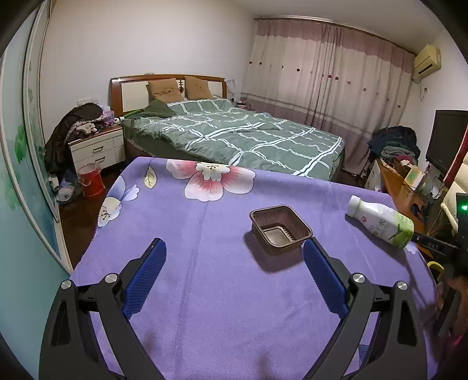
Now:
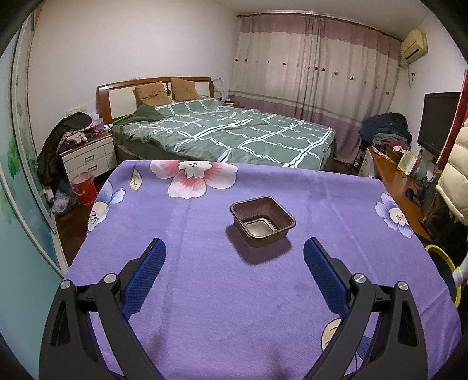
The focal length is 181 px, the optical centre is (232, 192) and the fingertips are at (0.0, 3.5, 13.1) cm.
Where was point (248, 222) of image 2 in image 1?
[265, 230]
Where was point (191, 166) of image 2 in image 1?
[208, 168]
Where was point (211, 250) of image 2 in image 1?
[228, 256]
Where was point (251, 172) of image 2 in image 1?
[268, 179]
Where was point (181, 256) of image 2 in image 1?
[197, 261]
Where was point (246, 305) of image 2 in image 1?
[260, 312]
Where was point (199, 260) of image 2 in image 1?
[215, 265]
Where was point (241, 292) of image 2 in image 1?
[257, 299]
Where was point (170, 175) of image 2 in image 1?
[187, 176]
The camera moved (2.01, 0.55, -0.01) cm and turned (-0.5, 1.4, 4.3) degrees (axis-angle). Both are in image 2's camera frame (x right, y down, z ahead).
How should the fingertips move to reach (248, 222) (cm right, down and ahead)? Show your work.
In image 1: (265, 230)
Lens distortion: small
Without the rotation = (265, 230) rotated by (0.5, -1.4, -4.3) degrees = (263, 226)
Parallax in x = 263 - 248 = 15 px
Pixels from centre = 263 - 232 = 31 px
Depth = (focal length * move right - pixels from centre * move ahead) / parallax = (181 * 2.01 - 31 * (-0.01)) / 15 = (363.81 - (-0.31)) / 15 = 364.12 / 15 = 24.3 cm
Right of the camera = (x - centre x) * depth / focal length = (248 - 232) * 24.3 / 181 = 2.1 cm
Down from the camera = (y - centre y) * depth / focal length = (222 - 192) * 24.3 / 181 = 4.0 cm
Offset = (right, down, depth) - fingertips = (2.1, 4.0, 24.3) - (0.0, 3.5, 13.1) = (2.1, 0.5, 11.2) cm
Between the fingers? no
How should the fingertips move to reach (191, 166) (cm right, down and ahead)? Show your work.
In image 1: (208, 168)
Lens distortion: small
Without the rotation = (208, 168) rotated by (0.5, -1.4, -4.3) degrees = (202, 168)
Parallax in x = 202 - 191 = 11 px
Pixels from centre = 202 - 232 = -30 px
Depth = (focal length * move right - pixels from centre * move ahead) / parallax = (181 * 2.01 - (-30) * (-0.01)) / 11 = (363.81 - 0.3) / 11 = 363.51 / 11 = 33.0 cm
Right of the camera: about -7.7 cm
Down from the camera: about -5.0 cm
Offset = (right, down, depth) - fingertips = (-7.7, -5.0, 33.0) - (0.0, 3.5, 13.1) = (-7.7, -8.5, 19.9) cm
Between the fingers? no
